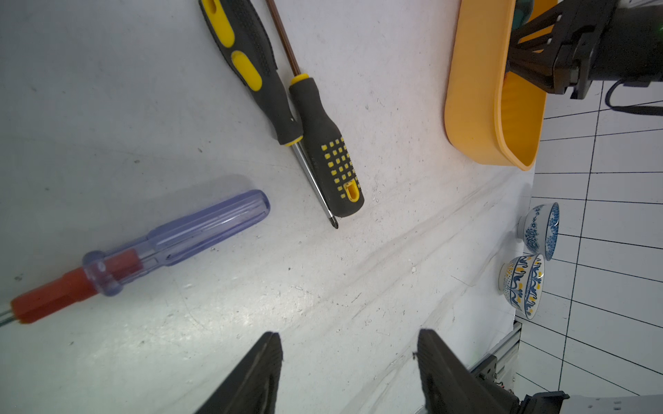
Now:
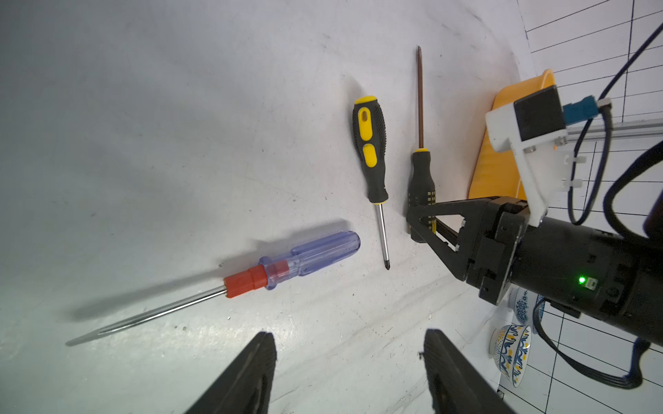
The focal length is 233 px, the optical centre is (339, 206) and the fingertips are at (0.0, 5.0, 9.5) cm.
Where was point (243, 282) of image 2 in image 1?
[50, 296]
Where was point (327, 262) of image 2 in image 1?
[209, 239]
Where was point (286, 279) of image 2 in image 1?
[141, 276]
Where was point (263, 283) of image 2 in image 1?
[91, 290]
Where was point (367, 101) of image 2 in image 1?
out of view
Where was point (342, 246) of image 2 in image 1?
[233, 215]
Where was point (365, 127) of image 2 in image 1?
[219, 23]
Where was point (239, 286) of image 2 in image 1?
[43, 305]
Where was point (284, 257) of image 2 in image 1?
[130, 246]
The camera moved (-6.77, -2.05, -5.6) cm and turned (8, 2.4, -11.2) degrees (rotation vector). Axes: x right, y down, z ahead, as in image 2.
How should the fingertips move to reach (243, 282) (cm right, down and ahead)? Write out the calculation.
Match in image 1: (50, 296)
Lens distortion: small
Corrected for the turn = (50, 296) rotated by (-8, -2.4, 11.2) degrees = (-9, 275)
Disparity in x = -9 - 243 = -252 px
Pixels from centre = -9 - 339 = -348 px
Depth = (focal length · move right - pixels from centre · move ahead) / disparity = (233 · (-6.77) - (-348) · (-5.6)) / (-252) = (-1577.41 - 1948.8) / (-252) = -3526.21 / (-252) = 14.0 cm
Right of the camera ≈ -5.8 cm
Down from the camera ≈ 4.3 cm
Offset = (right, down, depth) - fingertips = (-5.8, 4.3, 14.0) - (0.0, 5.0, 9.5) = (-5.8, -0.7, 4.5) cm
If I closed now, would that point be between the fingertips? no
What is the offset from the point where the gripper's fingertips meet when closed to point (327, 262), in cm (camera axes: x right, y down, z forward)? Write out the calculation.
Match in image 1: (209, 239)
Lens distortion: small
Corrected for the turn = (209, 239) rotated by (-8, -2.4, 11.2) degrees = (185, 246)
Disparity in x = 185 - 327 = -142 px
Pixels from centre = 185 - 339 = -154 px
Depth = (focal length · move right - pixels from centre · move ahead) / disparity = (233 · (-6.77) - (-154) · (-5.6)) / (-142) = (-1577.41 - 862.4) / (-142) = -2439.81 / (-142) = 17.2 cm
Right of the camera ≈ -0.9 cm
Down from the camera ≈ 3.8 cm
Offset = (right, down, depth) - fingertips = (-0.9, 3.8, 17.2) - (0.0, 5.0, 9.5) = (-0.9, -1.2, 7.7) cm
If I closed now, would that point be between the fingertips? no
